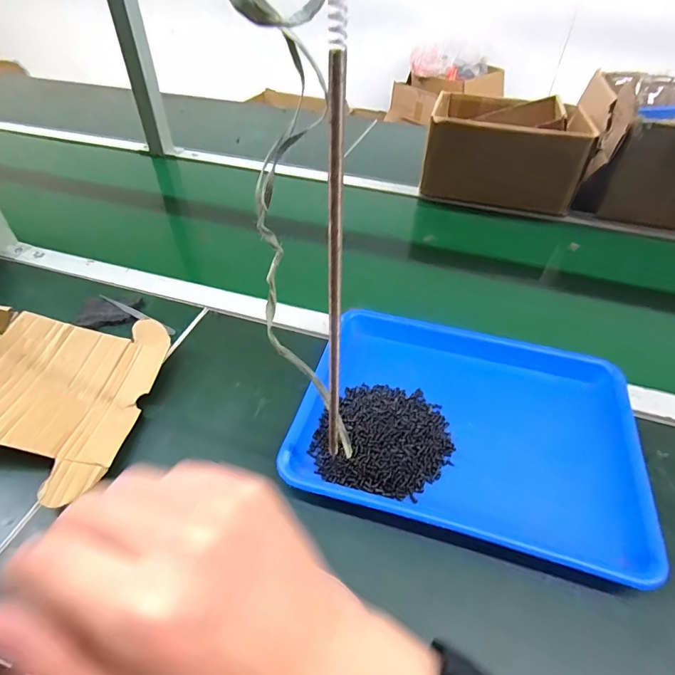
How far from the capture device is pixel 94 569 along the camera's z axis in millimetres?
127

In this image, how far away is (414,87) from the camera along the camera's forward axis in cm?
191.9

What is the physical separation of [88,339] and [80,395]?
76mm

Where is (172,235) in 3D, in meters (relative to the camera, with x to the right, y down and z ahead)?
(-0.397, -0.246, 1.030)

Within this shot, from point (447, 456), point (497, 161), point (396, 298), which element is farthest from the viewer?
point (396, 298)

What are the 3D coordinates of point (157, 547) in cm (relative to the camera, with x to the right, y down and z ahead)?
(-5.6, 6.6, 13.4)

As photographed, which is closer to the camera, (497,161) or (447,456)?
(447,456)

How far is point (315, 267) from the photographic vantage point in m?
1.070

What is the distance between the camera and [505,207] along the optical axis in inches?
32.49

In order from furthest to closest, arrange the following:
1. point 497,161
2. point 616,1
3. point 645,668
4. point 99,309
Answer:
point 616,1
point 497,161
point 99,309
point 645,668

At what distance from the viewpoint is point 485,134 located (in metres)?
0.754

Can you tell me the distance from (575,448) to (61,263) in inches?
30.05

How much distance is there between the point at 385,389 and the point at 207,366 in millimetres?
217

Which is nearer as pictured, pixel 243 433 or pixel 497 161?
pixel 243 433

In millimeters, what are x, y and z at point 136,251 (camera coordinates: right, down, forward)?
(-470, -201, 1000)

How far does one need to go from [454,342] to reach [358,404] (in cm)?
17.1

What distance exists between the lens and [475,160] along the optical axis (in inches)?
30.89

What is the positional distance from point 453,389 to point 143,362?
0.380m

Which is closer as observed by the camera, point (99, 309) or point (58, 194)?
point (99, 309)

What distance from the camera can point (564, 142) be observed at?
723 millimetres

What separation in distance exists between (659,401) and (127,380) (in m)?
0.615

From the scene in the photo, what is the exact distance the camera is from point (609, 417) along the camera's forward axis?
17.70 inches

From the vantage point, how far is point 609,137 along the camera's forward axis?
2.522 ft
